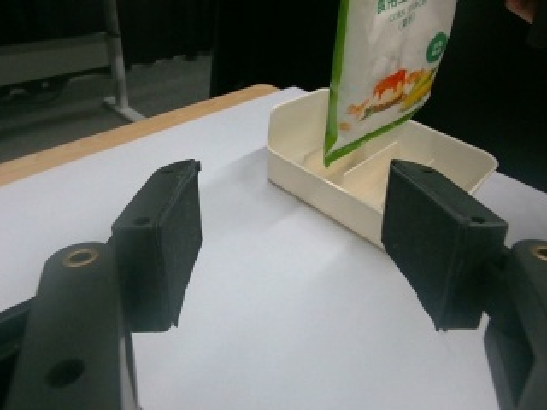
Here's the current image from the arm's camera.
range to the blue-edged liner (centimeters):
not visible
hanging bag pixel:
(387, 58)
